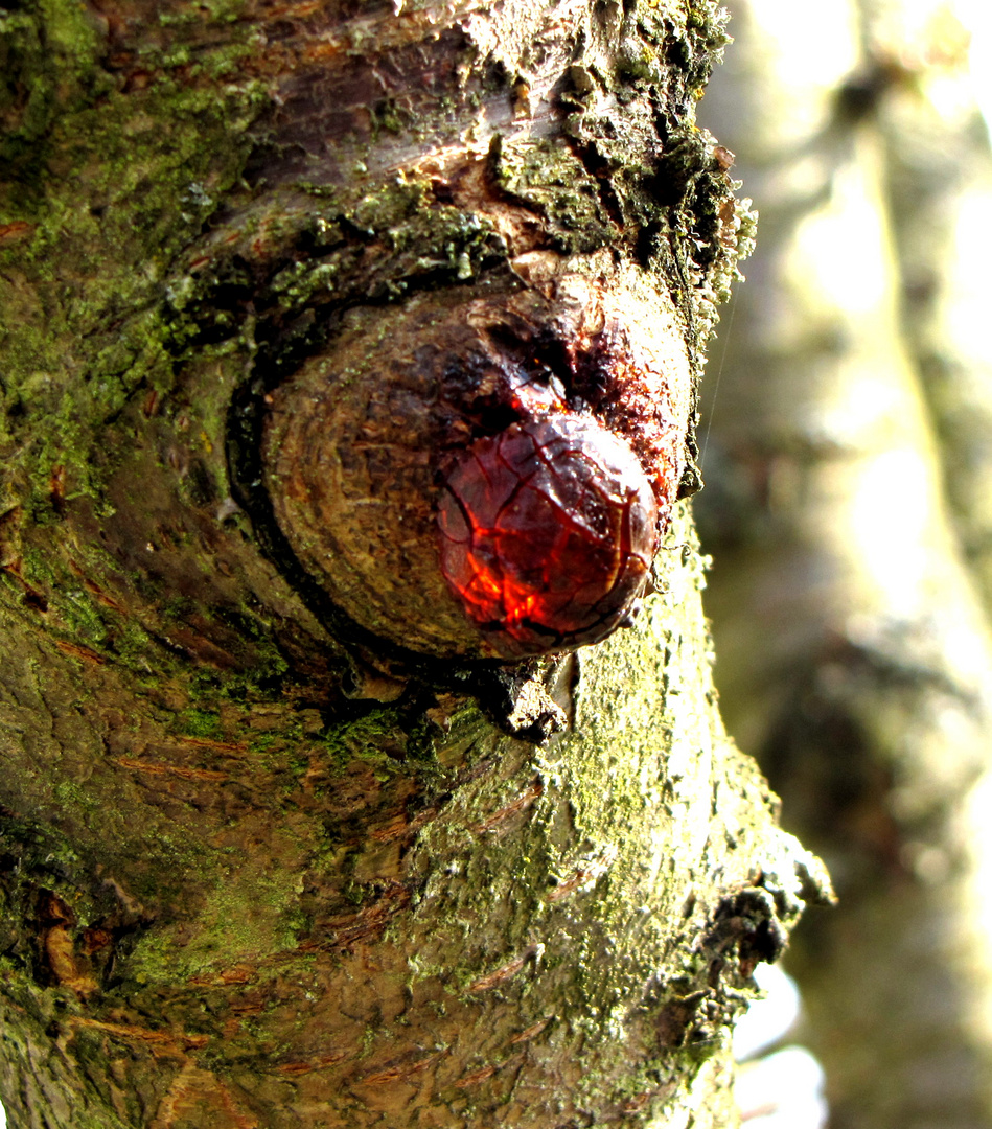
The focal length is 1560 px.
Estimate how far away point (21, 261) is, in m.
0.182
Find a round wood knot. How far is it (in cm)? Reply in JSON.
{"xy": [482, 466], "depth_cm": 17.4}
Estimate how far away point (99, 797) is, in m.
0.208
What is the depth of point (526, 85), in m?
0.192
